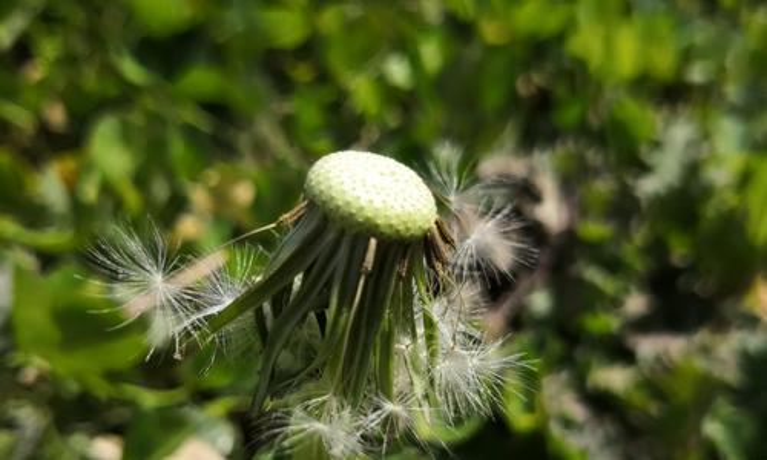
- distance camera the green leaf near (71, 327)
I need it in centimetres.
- I'd say 27.3cm.
